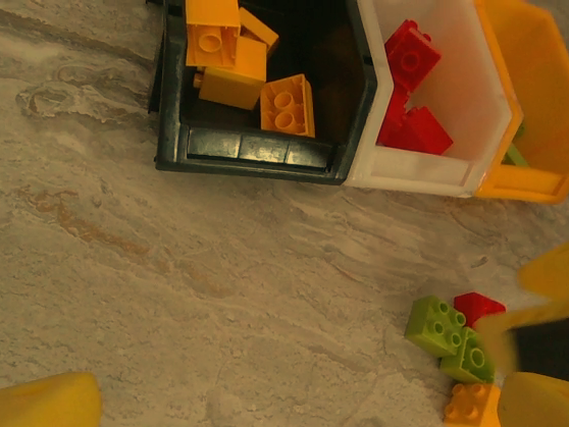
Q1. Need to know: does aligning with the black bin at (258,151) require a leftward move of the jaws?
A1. Yes.

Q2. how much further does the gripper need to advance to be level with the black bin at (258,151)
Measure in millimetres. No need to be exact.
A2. 165

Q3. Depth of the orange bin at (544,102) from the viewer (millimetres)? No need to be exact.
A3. 378

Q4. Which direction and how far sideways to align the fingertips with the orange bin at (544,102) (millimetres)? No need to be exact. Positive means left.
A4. -234

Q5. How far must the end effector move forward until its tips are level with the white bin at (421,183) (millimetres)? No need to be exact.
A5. 215

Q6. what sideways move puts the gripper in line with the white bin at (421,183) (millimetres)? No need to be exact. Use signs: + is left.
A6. -90

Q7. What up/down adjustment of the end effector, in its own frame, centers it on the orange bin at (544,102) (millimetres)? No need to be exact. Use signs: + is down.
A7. -32

